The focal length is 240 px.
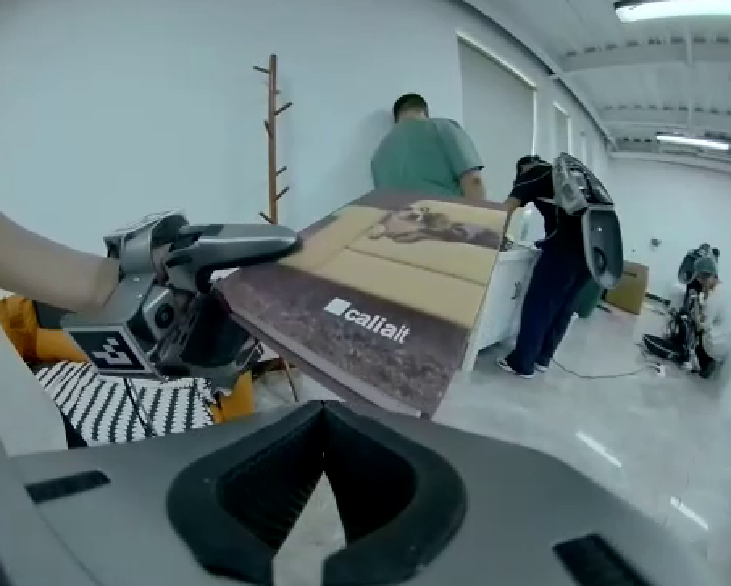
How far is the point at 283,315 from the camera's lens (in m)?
0.141

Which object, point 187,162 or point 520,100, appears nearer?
point 187,162

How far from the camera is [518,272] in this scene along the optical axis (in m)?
1.444

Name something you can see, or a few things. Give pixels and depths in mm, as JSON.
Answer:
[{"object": "book", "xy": [383, 283], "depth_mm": 155}]

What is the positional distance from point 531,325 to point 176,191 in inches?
83.79

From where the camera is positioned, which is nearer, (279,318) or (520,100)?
(279,318)

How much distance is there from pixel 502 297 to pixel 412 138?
106.1 cm

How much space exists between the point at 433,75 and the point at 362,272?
202.4cm

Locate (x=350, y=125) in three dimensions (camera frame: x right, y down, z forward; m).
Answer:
(-0.056, -0.978, 1.248)

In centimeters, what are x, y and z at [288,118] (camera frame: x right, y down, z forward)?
(-38.4, -93.0, 107.3)

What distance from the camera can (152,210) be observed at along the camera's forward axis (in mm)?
888

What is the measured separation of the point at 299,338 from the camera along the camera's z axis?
0.129 metres

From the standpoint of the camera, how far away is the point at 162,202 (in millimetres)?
903

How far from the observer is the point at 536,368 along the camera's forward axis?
153.3 cm

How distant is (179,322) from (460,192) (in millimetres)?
1093

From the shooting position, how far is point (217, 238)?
6.50 inches

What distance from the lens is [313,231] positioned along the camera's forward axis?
0.211 m

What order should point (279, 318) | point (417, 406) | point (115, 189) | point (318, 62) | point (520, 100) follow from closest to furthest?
point (417, 406)
point (279, 318)
point (115, 189)
point (318, 62)
point (520, 100)
